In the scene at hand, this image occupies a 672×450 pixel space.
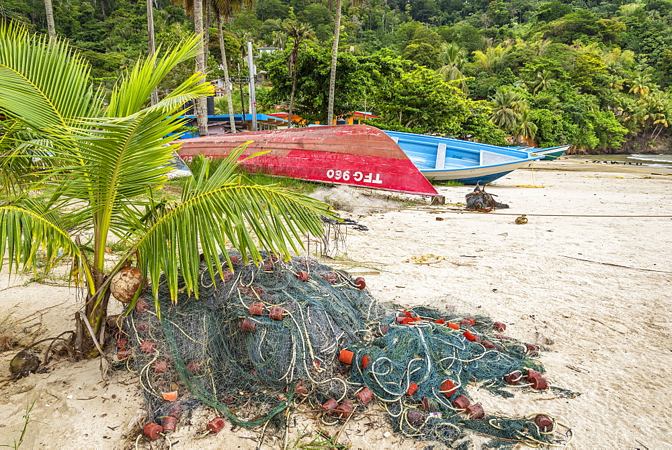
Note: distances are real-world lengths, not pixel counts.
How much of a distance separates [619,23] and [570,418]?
7908cm

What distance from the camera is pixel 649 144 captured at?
4706 centimetres

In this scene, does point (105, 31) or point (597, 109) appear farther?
point (105, 31)

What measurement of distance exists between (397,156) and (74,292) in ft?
24.5

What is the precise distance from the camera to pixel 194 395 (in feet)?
8.95

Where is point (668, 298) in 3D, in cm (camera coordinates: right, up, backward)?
(363, -80, -457)

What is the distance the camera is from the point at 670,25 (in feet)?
213

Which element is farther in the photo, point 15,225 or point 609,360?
point 609,360

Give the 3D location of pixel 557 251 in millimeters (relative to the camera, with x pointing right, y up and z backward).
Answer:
(3296, -390, -6234)

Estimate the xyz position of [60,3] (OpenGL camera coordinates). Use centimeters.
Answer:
(-4068, 3260, -6175)

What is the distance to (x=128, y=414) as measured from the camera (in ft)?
8.58

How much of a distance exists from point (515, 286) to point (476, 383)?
2.17 metres

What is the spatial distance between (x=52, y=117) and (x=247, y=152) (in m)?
8.52

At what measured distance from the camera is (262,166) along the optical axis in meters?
10.8

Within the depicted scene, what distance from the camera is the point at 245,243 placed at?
8.13 ft

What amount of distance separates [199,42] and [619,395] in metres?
4.17

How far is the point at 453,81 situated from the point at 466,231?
1879 cm

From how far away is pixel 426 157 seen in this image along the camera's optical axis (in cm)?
1393

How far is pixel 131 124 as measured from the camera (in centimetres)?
226

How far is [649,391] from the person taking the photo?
300cm

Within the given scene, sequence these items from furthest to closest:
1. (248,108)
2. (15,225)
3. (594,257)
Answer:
(248,108), (594,257), (15,225)

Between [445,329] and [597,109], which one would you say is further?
[597,109]

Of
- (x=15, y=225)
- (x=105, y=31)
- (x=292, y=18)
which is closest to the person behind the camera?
(x=15, y=225)
